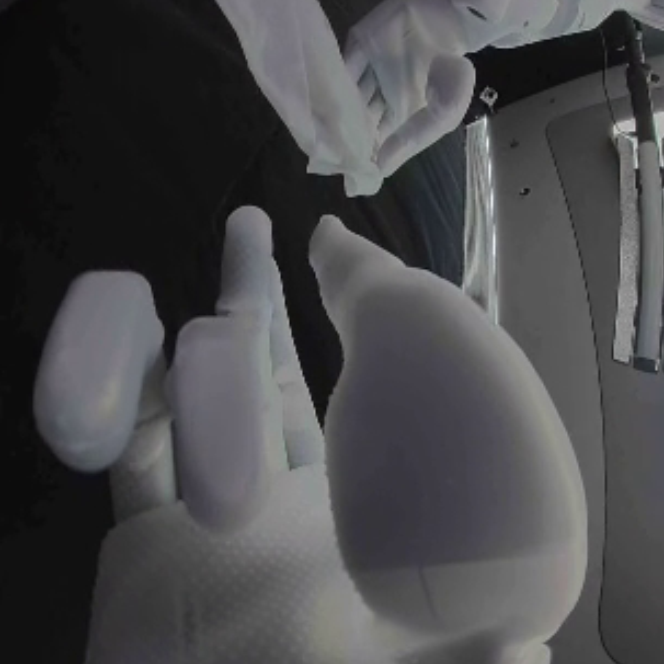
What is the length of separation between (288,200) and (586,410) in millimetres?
1378

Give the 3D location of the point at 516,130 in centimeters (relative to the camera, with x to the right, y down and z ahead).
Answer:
(158.1, -139.7, 203.2)

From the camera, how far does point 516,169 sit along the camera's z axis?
6.175ft

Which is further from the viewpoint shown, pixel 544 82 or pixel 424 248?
pixel 544 82

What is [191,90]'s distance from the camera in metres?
0.555

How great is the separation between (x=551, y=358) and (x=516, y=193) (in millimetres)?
1102

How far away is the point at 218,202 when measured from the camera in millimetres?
615

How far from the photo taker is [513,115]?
212.9cm

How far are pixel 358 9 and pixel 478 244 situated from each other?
54.76 inches

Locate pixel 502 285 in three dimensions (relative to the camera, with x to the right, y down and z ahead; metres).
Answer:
(1.039, -0.224, 1.617)

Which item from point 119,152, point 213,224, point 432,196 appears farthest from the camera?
point 432,196

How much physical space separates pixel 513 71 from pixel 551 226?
4.868 feet

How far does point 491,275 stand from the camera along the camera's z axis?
1.690 meters

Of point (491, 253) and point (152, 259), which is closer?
point (152, 259)

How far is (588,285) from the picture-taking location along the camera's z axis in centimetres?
118.8

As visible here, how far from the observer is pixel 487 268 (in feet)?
5.633

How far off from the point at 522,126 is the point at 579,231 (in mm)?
1177

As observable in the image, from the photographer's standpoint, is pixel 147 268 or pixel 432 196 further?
pixel 432 196

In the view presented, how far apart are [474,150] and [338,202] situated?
2.155 m

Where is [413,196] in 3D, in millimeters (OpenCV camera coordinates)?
(408, -551, 1404)

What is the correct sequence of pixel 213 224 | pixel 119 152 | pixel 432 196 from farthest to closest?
1. pixel 432 196
2. pixel 213 224
3. pixel 119 152

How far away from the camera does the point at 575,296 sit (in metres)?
1.229

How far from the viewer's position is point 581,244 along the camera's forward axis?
129.1 cm
